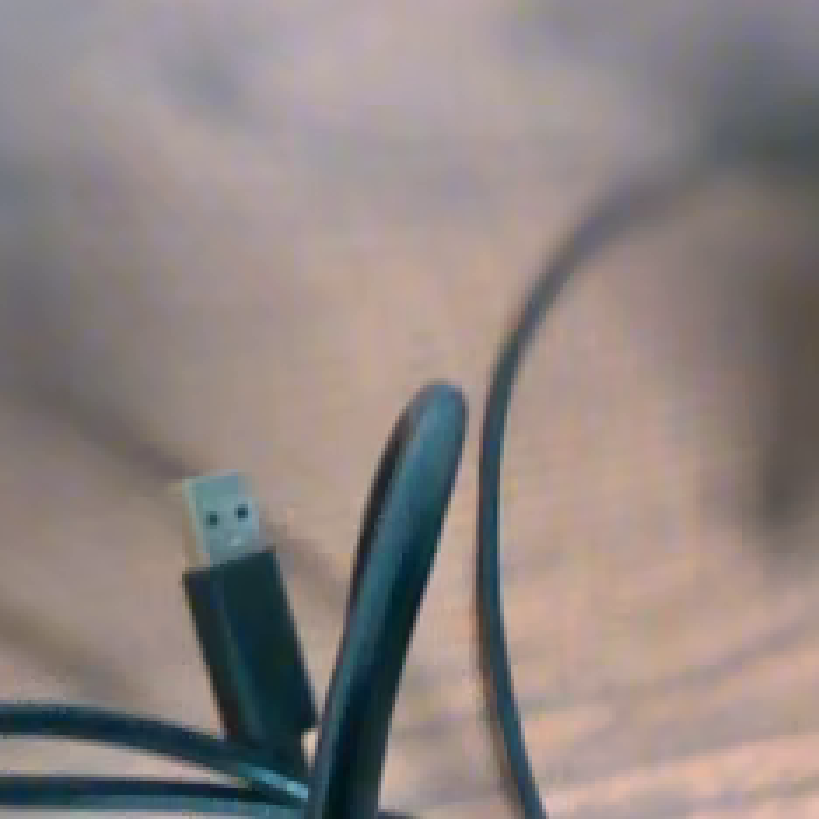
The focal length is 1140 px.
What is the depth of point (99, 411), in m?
0.280
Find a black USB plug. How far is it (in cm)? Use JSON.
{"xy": [236, 582], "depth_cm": 27.6}
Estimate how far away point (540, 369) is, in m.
0.309
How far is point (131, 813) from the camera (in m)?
0.259
